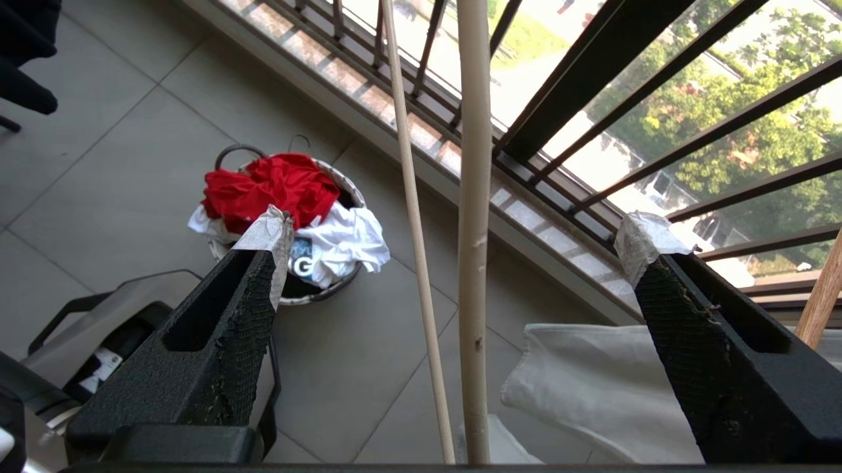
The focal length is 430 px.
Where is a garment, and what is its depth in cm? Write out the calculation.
Pixel: (270, 187)
Edges: (205, 198), (338, 187)
Span in pixels = √((338 - 205)² + (198 - 187)²) = 133 px
True span ≈ 29.4 cm
Distance from the camera = focal length × true span / span in pixels = 430 × 29.4 / 133 = 95.1 cm
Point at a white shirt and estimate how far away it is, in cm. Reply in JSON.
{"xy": [341, 244], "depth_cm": 97.8}
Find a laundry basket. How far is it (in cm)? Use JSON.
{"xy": [352, 190], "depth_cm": 103.1}
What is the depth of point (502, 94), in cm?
101.5
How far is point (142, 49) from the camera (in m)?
1.396
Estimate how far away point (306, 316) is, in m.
1.301
